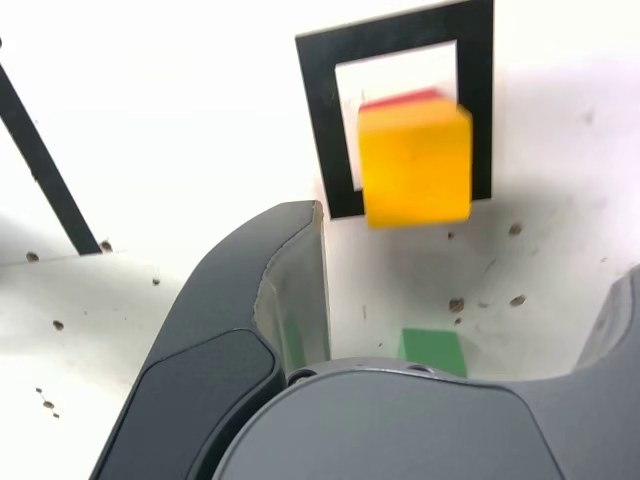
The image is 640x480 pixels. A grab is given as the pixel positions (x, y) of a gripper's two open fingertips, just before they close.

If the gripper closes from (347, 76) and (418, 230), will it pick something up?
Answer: Yes

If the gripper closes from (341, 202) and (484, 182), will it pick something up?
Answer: Yes

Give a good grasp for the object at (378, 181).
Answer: [[337, 162], [482, 144]]

